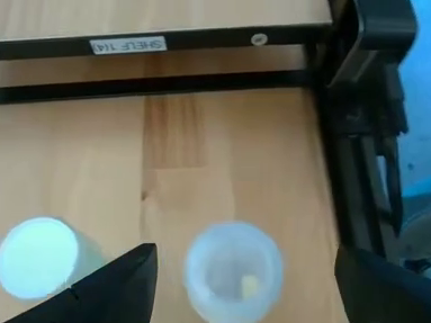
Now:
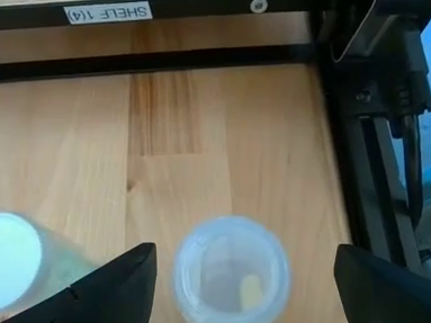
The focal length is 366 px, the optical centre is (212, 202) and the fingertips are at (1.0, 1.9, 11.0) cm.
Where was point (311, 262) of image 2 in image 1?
[304, 263]
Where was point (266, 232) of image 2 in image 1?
[264, 236]
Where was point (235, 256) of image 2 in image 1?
[237, 256]
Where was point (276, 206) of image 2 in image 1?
[274, 213]
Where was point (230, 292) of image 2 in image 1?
[233, 287]
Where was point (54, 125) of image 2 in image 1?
[77, 141]
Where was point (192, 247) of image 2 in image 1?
[200, 248]
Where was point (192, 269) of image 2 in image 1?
[200, 267]
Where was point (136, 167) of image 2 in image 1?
[150, 178]
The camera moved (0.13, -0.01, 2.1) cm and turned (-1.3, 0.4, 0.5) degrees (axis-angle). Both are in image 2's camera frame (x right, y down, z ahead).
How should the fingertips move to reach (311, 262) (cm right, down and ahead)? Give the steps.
Same point in image 1: (304, 263)
Lens distortion: small, but the parallax is too slight for a reliable depth
Estimated depth ≈ 15.5 cm
Right of the camera = (x - centre x) · depth / focal length = (311 - 212) · 15.5 / 366 = 4.2 cm
Down from the camera = (y - centre y) · depth / focal length = (262 - 202) · 15.5 / 366 = 2.5 cm
From the fingertips = (right, down, depth) - fingertips = (4.2, 2.5, 15.5) - (1.0, 1.9, 11.0) = (3.2, 0.6, 4.5) cm
Between the fingers? no
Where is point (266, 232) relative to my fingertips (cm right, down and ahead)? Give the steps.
Same point in image 1: (264, 236)
Lens distortion: small
Corrected for the turn = (264, 236) rotated by (1.3, -0.4, -0.5) degrees = (262, 227)
Shift in y = 227 - 232 = -5 px, too small to triangulate
Estimated depth ≈ 9.7 cm
Right of the camera = (x - centre x) · depth / focal length = (266 - 212) · 9.7 / 366 = 1.4 cm
Down from the camera = (y - centre y) · depth / focal length = (232 - 202) · 9.7 / 366 = 0.8 cm
From the fingertips = (right, down, depth) - fingertips = (1.4, 0.8, 9.7) - (1.0, 1.9, 11.0) = (0.4, -1.1, -1.3) cm
Between the fingers? maybe
